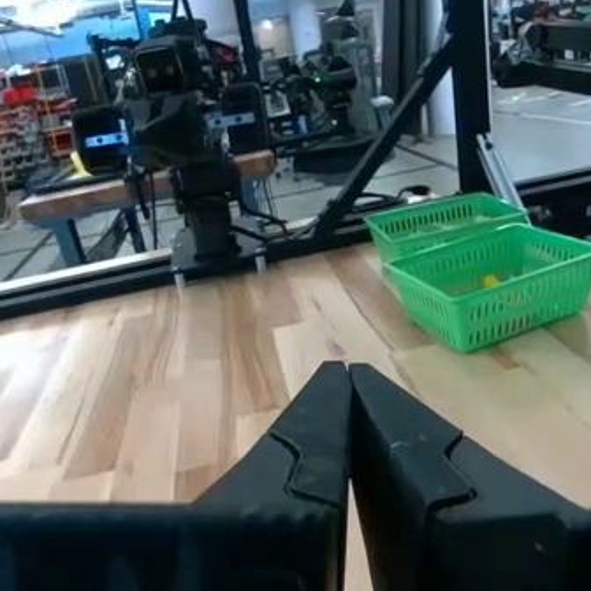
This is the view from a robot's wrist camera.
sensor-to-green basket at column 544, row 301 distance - 477 mm.
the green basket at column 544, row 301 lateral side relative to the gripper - Right.
